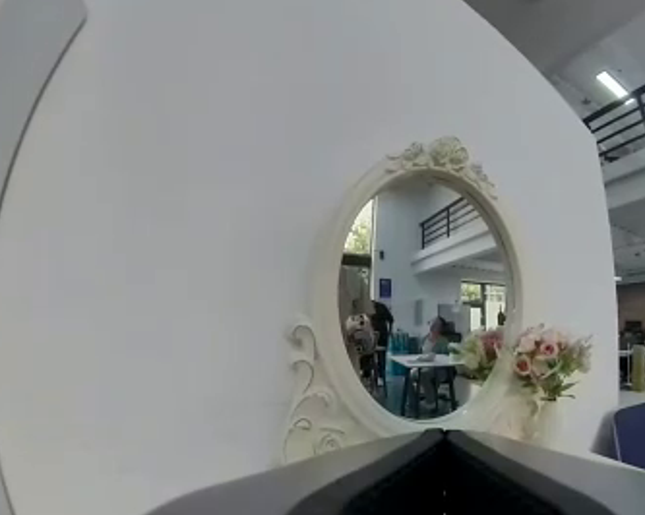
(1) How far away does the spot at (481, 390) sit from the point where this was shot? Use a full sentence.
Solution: The distance from the camera to the spot at (481, 390) is 22.5 inches.
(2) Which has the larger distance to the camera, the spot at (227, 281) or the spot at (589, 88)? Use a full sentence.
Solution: Of the spot at (227, 281) and the spot at (589, 88), the one sitting further away is the spot at (589, 88).
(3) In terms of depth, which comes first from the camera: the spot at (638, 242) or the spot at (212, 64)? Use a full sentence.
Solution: Of the spot at (638, 242) and the spot at (212, 64), the lower depth value goes to the spot at (212, 64).
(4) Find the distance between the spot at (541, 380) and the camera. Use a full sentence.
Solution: The spot at (541, 380) appears at a camera distance of 18.0 inches.
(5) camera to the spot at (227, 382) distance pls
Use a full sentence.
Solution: The image puts the spot at (227, 382) at a depth of 20.0 inches.
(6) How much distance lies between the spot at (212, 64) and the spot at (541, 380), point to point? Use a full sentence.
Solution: Measured in 3D, the distance from the spot at (212, 64) to the spot at (541, 380) is 39.2 inches.
